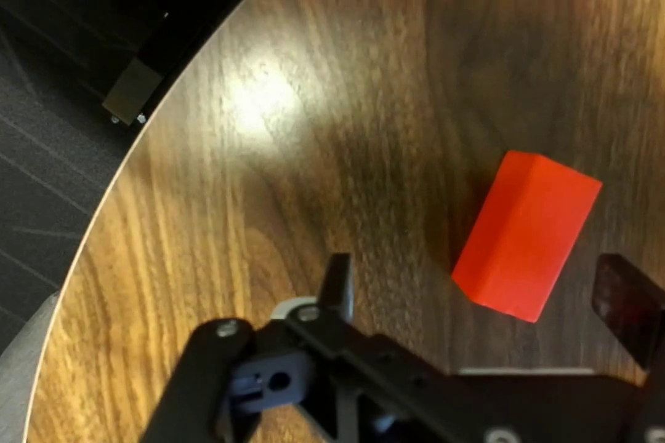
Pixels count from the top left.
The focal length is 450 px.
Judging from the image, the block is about 59 mm long.
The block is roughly 39 mm across.
